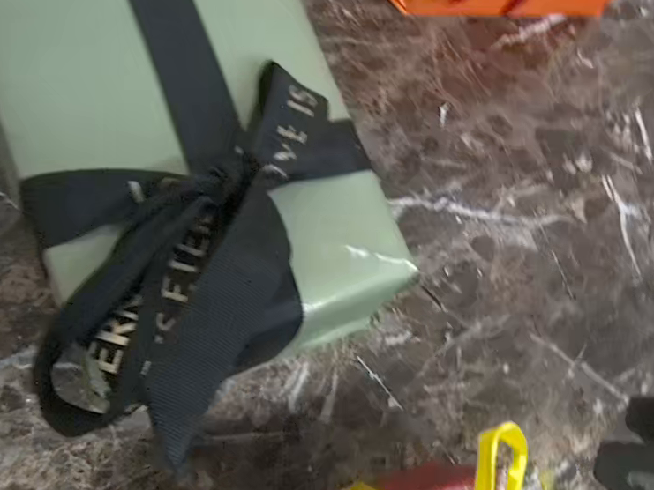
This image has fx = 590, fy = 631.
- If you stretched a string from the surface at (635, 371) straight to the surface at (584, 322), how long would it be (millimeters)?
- I'd say 47 millimeters.
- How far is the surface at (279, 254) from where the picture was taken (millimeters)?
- The camera is 228 millimeters from the surface at (279, 254).
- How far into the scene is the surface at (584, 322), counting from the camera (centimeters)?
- About 35.1 centimeters from the camera.
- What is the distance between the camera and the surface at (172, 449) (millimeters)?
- 211 millimeters from the camera.
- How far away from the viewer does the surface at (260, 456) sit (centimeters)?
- The camera is 28.2 centimeters from the surface at (260, 456).
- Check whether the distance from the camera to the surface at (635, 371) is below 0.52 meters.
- yes
